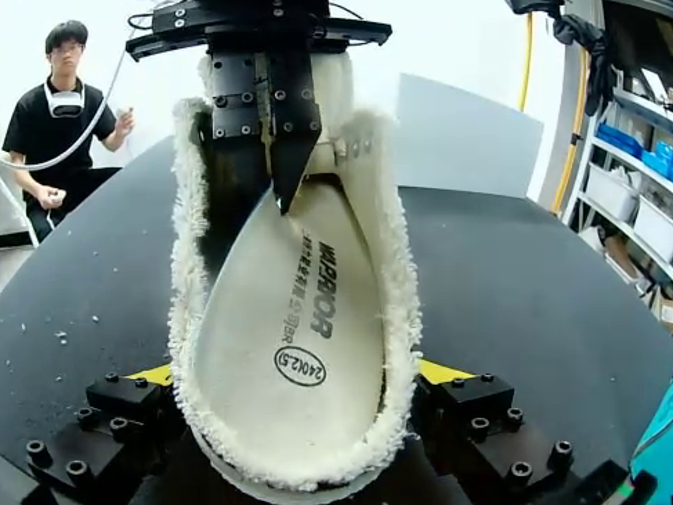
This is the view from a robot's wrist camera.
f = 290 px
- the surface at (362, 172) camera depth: 5in
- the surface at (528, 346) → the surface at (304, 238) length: 6in
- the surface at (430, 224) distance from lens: 11in
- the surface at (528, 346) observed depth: 6in
